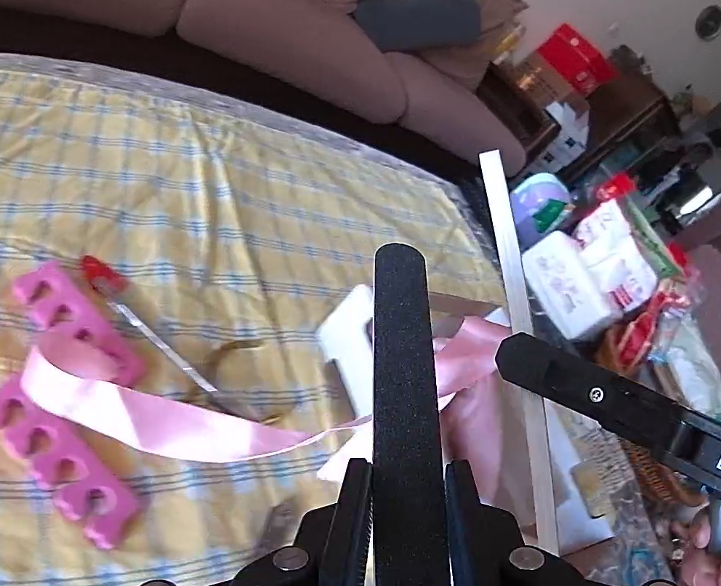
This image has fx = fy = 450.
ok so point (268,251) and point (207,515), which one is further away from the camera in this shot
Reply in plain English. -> Looks like point (268,251).
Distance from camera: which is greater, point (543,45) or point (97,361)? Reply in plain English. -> It would be point (543,45).
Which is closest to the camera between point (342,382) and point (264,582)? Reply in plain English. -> Closer: point (264,582)
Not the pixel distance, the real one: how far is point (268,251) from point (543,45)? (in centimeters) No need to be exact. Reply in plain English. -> Roughly 227 centimetres.
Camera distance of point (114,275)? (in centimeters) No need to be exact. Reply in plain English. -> It's about 26 centimetres away.
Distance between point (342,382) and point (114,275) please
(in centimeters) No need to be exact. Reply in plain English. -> Around 17 centimetres, point to point.
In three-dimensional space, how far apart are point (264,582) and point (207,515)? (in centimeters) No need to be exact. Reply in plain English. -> Just about 16 centimetres.
